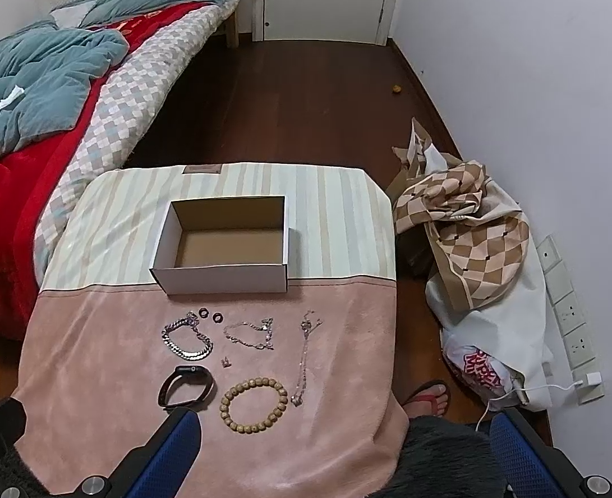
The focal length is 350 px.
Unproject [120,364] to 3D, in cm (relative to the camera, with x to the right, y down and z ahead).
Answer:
(-25.8, 14.4, 40.6)

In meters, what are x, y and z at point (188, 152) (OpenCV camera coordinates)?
(-0.491, -0.415, 1.356)

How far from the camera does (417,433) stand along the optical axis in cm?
39.8

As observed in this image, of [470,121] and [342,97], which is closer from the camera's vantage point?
[470,121]

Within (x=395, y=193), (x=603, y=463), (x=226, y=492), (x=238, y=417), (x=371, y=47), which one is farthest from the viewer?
(x=371, y=47)

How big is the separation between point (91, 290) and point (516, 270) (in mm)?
887

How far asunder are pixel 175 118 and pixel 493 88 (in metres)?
1.366

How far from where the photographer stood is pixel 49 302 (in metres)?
0.453

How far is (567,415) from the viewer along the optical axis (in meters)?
0.602

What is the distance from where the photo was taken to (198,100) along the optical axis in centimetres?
161.0

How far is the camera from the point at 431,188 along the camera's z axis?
2.704 ft

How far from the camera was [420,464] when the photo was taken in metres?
0.303

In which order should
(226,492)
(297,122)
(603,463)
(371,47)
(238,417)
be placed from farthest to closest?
1. (371,47)
2. (297,122)
3. (603,463)
4. (238,417)
5. (226,492)

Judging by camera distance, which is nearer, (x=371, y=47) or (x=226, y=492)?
(x=226, y=492)

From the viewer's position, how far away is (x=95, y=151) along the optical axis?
659mm

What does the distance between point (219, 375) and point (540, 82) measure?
1058 millimetres

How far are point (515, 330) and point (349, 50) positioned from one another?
2085mm

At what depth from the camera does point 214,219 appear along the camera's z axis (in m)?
0.522

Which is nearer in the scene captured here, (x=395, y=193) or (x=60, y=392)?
(x=60, y=392)

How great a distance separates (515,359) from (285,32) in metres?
2.395

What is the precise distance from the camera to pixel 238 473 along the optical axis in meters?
0.333

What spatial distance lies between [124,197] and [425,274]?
837 millimetres

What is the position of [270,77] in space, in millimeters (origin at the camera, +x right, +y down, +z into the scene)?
(-216, -962, 1761)
